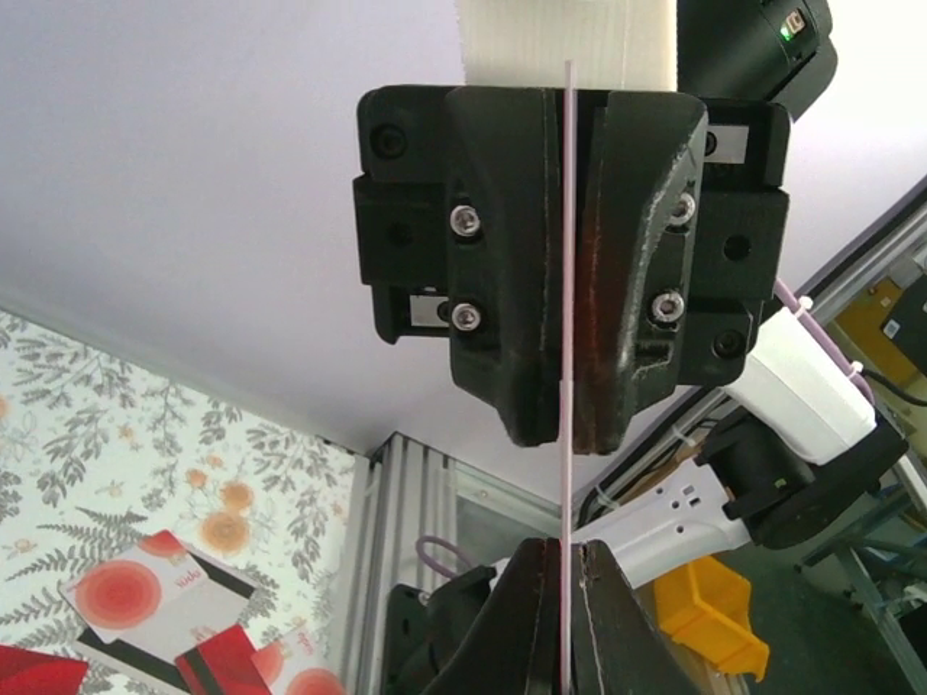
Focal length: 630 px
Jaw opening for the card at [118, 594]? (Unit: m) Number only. 0.053
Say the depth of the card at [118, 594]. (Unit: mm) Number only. 453
